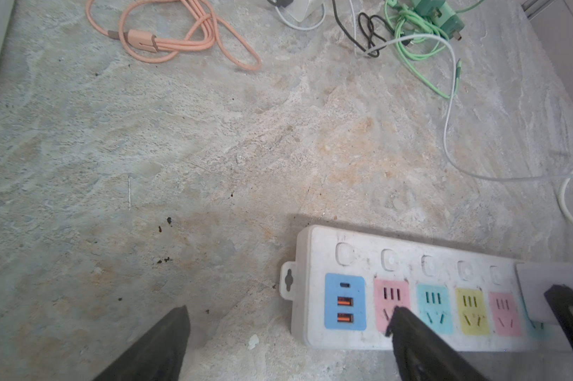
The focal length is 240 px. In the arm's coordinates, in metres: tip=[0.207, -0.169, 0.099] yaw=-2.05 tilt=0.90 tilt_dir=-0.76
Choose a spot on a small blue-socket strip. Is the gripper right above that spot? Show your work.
Small blue-socket strip: at (342, 286)
Going straight down, the gripper lands at: (246, 304)
Offset right in the picture ≈ 0.064 m
Offset up in the picture ≈ 0.011 m
Picture right, in the arm's axes = (cos(yaw), sin(yaw)) = (cos(-2.05), sin(-2.05)) = (-0.461, -0.887)
Picture up, in the arm's axes = (-sin(yaw), cos(yaw)) = (0.887, -0.461)
Move = offset right × picture right + offset up × picture up = 0.064 × (-0.461, -0.887) + 0.011 × (0.887, -0.461) = (-0.020, -0.062) m
Target = tip + move = (0.207, -0.169) + (-0.020, -0.062) = (0.187, -0.231) m
Length of the move = √((-0.020)² + (-0.062)²) = 0.065 m
Lined up (within 0.02 m)? 0.065 ≥ 0.02, so no
